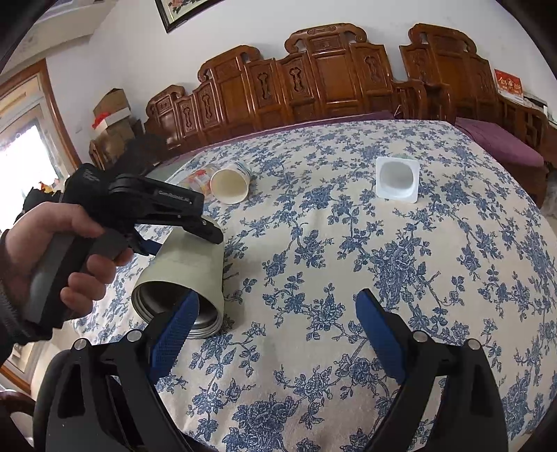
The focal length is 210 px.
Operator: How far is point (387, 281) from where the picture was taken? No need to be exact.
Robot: 19 cm.
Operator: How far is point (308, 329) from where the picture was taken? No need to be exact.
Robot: 18 cm.
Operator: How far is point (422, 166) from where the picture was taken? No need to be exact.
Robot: 32 cm.
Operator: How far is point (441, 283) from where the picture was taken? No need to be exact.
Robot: 16 cm.
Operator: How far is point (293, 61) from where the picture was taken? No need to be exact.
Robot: 104 cm.
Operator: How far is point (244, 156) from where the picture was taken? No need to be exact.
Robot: 61 cm.
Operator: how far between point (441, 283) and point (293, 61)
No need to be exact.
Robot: 145 cm.
